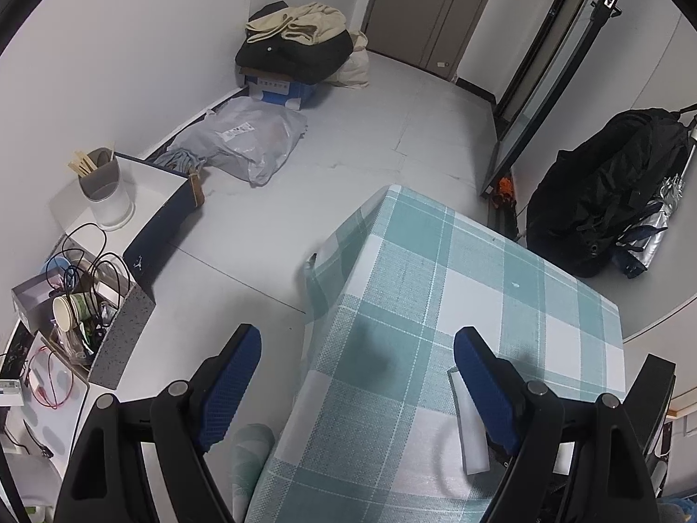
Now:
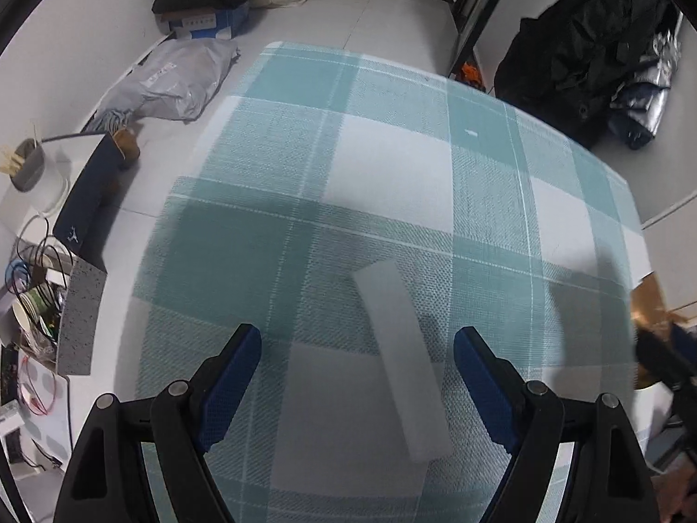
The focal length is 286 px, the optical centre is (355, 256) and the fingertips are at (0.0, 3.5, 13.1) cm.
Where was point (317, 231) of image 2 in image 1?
[433, 347]
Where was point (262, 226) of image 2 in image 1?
[403, 340]
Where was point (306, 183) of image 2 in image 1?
[427, 316]
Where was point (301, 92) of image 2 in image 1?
[420, 244]
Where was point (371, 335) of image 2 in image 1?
[455, 405]
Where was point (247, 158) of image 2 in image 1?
[391, 291]
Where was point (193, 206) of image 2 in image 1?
[359, 320]
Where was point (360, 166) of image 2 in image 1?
[455, 308]
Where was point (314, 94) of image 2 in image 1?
[427, 246]
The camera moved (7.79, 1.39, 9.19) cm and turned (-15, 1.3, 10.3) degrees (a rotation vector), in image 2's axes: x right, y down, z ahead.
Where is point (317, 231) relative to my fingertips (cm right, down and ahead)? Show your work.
In image 1: (433, 347)
Lens distortion: too large to triangulate
Estimated depth ~ 12.5 cm
Right of the camera = (x - centre x) * depth / focal length = (317 - 355) * 12.5 / 286 = -1.7 cm
Down from the camera = (y - centre y) * depth / focal length = (231 - 256) * 12.5 / 286 = -1.1 cm
From the fingertips = (right, down, depth) - fingertips = (-1.7, -1.1, 12.5) - (0.0, 3.5, 13.1) = (-1.7, -4.6, -0.6) cm
Between the fingers? no
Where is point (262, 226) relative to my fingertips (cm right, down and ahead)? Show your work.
In image 1: (403, 340)
Lens distortion: small
Without the rotation = (403, 340) rotated by (15, -1.3, -10.3) degrees = (402, 254)
Disparity in x = 402 - 262 = 140 px
Pixels from centre = 402 - 355 = 47 px
Depth = (focal length * move right - pixels from centre * move ahead) / disparity = (286 * 7.79 - 47 * 9.19) / 140 = (2227.94 - 431.93) / 140 = 1796.01 / 140 = 12.8 cm
Right of the camera ~ -4.4 cm
Down from the camera ~ -1.4 cm
From the fingertips = (right, down, depth) - fingertips = (-4.4, -1.4, 12.8) - (0.0, 3.5, 13.1) = (-4.4, -4.9, -0.3) cm
Between the fingers? no
